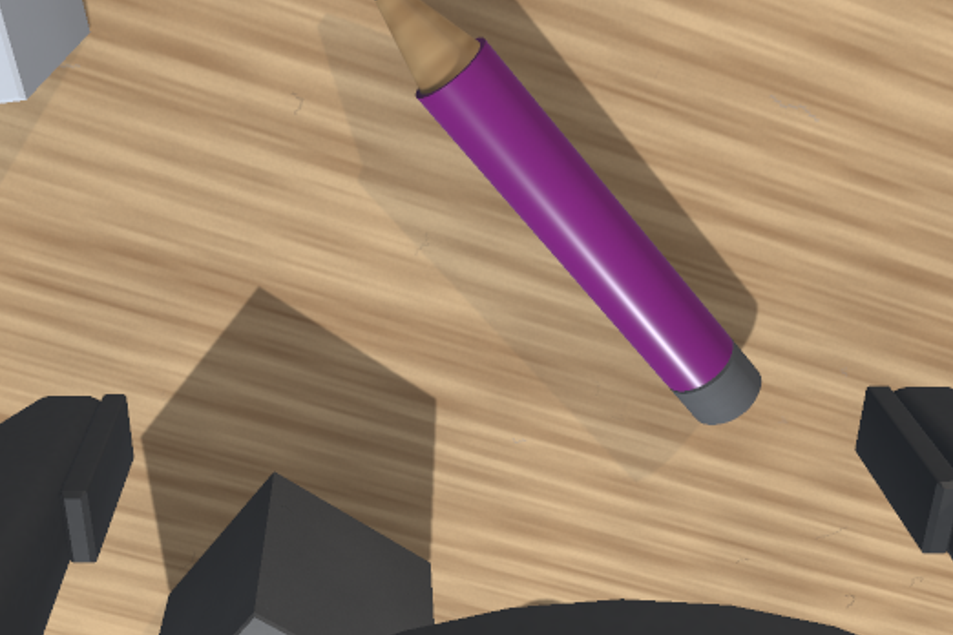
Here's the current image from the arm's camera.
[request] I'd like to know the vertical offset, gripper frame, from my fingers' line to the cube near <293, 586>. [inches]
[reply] down 4.2
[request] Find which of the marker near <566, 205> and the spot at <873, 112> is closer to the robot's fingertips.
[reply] marker near <566, 205>
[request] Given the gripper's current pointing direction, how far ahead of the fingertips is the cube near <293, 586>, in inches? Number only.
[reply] 3.8
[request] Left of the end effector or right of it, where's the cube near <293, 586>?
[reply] left
